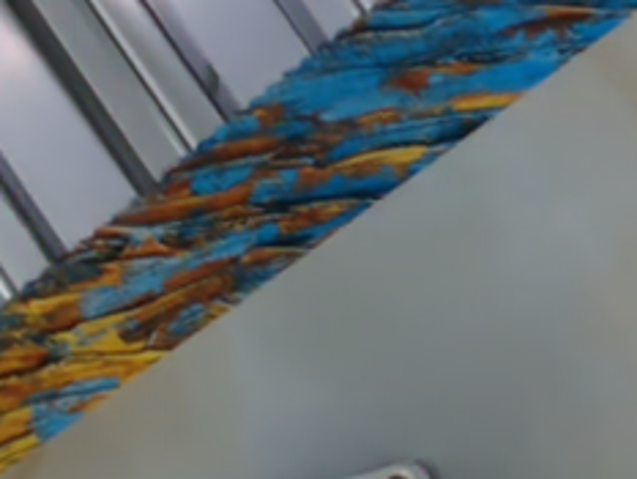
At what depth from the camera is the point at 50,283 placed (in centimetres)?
45.9

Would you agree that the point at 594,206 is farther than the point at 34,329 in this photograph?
No

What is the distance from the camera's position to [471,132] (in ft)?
1.446

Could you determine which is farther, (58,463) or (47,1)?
(47,1)

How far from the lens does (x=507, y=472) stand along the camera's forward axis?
0.419m

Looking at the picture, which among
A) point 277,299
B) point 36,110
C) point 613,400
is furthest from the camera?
point 36,110

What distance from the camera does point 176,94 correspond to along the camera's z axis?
0.464 meters

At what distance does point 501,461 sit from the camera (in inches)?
16.53

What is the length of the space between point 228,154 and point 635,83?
147 mm

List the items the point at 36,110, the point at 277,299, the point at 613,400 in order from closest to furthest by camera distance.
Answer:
the point at 613,400
the point at 277,299
the point at 36,110

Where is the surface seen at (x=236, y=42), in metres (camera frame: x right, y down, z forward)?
(-0.029, -0.071, 0.463)

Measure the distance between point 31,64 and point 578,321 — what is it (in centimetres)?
22.0

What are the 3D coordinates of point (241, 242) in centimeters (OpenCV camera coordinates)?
(-2.7, 0.1, 44.9)

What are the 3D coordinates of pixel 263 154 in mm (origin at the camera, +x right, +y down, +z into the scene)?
(-19, -30, 453)

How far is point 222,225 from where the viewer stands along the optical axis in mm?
451

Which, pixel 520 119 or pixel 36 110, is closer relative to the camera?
pixel 520 119

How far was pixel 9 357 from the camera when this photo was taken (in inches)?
18.03

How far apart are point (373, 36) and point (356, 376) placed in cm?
12.2

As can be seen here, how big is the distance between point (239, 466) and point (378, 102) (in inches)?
5.44

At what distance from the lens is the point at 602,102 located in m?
0.433

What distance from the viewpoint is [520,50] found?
0.442 m

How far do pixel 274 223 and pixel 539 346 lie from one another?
10.4 centimetres

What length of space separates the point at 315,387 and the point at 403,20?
13.5 cm
